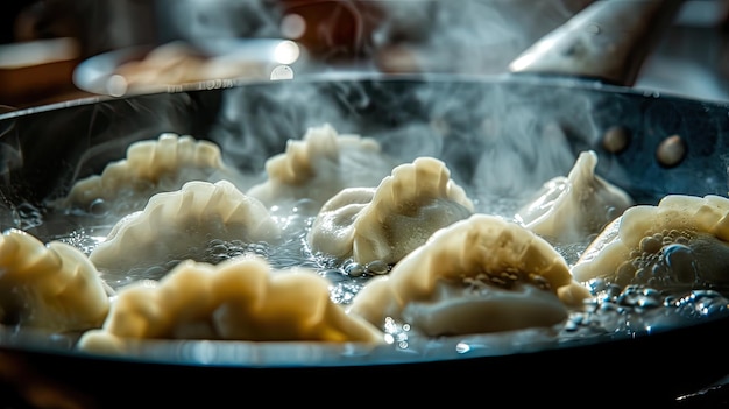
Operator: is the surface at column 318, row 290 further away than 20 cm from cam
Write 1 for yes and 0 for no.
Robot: 1
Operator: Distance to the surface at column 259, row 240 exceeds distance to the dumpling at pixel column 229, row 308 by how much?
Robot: 12.6 cm
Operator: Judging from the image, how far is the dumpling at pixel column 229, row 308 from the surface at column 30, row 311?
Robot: 7.6 cm
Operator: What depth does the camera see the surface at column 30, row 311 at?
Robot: 37.8 cm
